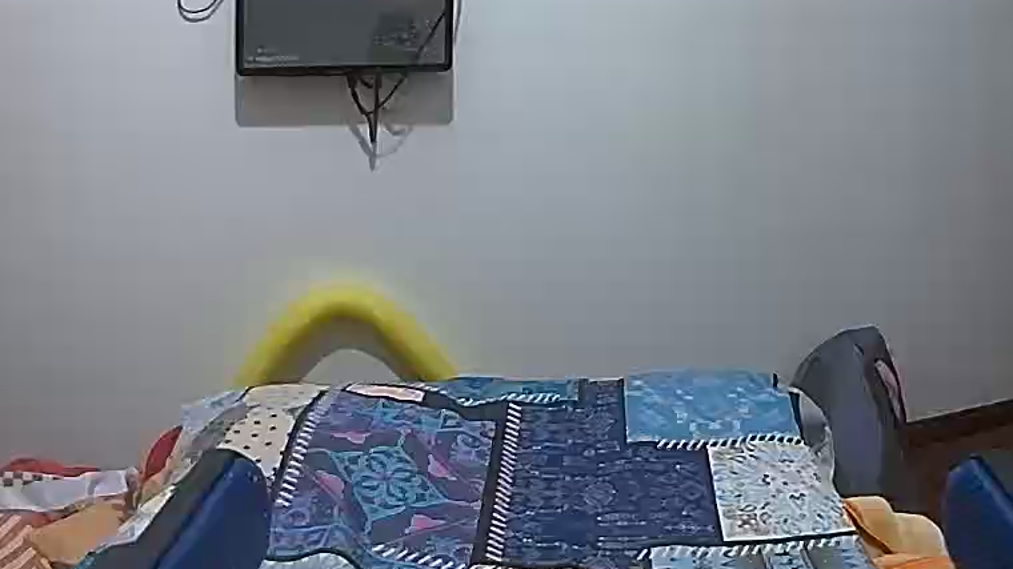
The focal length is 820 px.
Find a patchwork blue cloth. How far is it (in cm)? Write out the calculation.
Pixel: (677, 407)
Opposite edges: (625, 408), (792, 408)
Size in the image = 792 − 625 = 167 px
True size ≈ 18.2 cm
Distance from the camera = focal length × true size ÷ size in the image = 820 × 18.2 ÷ 167 = 89.4 cm
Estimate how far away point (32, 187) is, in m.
1.294
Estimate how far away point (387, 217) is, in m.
1.525
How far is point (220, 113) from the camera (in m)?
1.393
